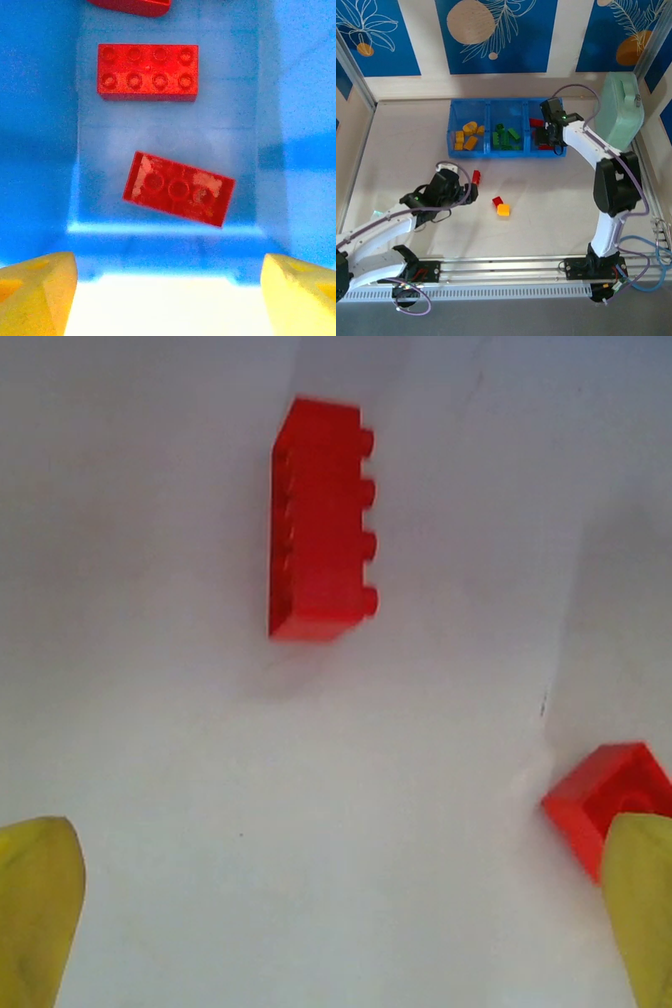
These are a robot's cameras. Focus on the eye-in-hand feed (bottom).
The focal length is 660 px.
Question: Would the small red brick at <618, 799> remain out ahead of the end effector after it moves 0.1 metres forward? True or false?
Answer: False

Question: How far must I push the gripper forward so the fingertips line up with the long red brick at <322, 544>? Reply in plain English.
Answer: Projected onto the approach axis, the distance from the fingertips to the long red brick at <322, 544> comes to 0.093 metres.

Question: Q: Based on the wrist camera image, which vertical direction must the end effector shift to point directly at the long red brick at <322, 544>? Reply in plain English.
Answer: For the jaws to point directly at the long red brick at <322, 544>, the camera frame direction is up.

